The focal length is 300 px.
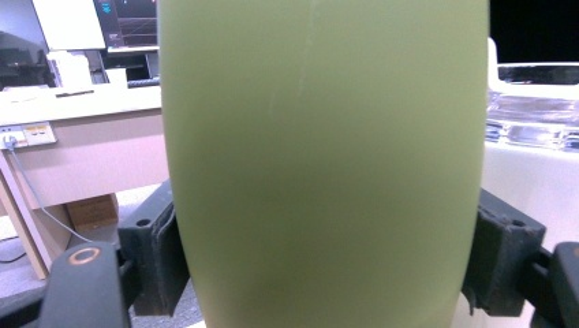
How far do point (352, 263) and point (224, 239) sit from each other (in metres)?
0.026

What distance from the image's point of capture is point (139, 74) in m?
3.502

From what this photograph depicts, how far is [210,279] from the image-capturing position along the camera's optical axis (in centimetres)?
6.7

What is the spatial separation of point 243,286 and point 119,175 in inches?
56.86

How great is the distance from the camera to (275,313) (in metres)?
0.065

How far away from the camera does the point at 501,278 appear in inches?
2.74

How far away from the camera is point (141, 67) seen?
3.480 m

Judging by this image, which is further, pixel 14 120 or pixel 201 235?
pixel 14 120

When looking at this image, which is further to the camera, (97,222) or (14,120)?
(97,222)

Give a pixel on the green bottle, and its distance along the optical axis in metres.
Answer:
(321, 164), 0.052 metres

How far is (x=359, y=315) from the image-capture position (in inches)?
2.54

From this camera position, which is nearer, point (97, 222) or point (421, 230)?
point (421, 230)

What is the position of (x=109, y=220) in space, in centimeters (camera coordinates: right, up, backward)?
(-102.0, -32.0, -167.3)

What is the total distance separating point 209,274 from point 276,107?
0.135ft

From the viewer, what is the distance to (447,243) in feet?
0.198

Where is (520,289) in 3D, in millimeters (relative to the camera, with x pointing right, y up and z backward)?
(55, -30, -70)

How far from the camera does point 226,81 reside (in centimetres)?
5.1

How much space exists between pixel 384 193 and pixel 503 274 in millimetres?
42
